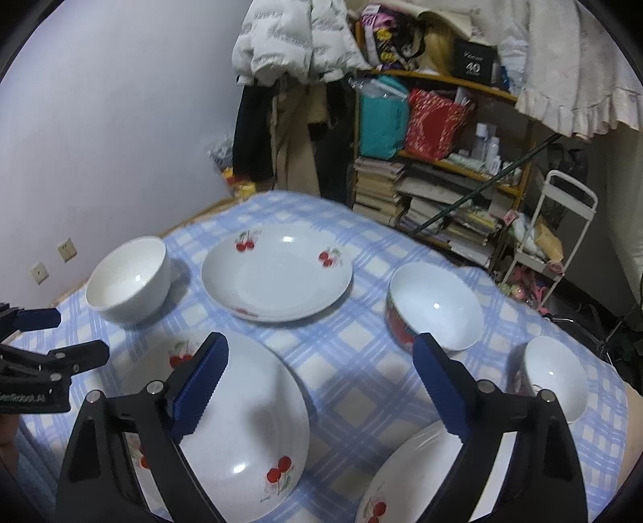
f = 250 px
Give the pixel coordinates of a shelf. -> [442, 163]
depth from camera for the point at [168, 174]
Report lengths in centimetres. -> approximately 93.9cm
how much behind the point at [270, 232] is the point at [510, 259]
Report lengths in centimetres. -> approximately 46.5cm
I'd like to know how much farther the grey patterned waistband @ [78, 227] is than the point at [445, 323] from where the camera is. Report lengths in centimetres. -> not found
